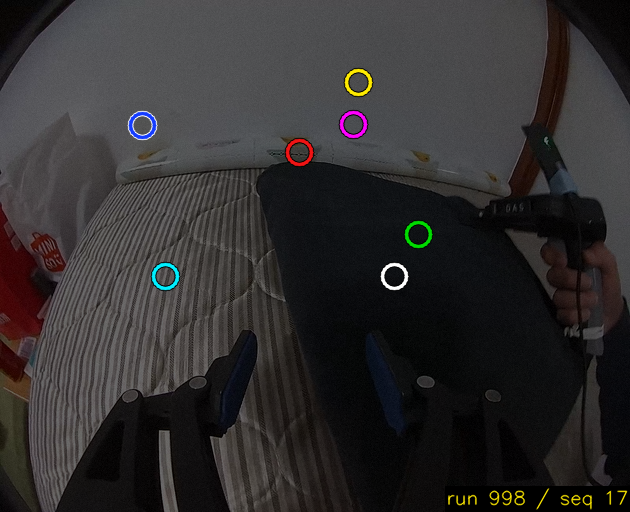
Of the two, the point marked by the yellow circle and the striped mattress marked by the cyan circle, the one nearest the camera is the striped mattress marked by the cyan circle.
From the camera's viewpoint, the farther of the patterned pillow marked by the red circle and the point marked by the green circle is the patterned pillow marked by the red circle.
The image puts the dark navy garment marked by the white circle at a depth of 6.5 inches.
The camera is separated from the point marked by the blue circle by 10.7 inches.
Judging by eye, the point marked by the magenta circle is 14.0 inches from the camera.
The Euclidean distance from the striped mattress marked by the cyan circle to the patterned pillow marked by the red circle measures 10.3 inches.
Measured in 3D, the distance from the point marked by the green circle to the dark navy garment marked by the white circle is 2.4 inches.
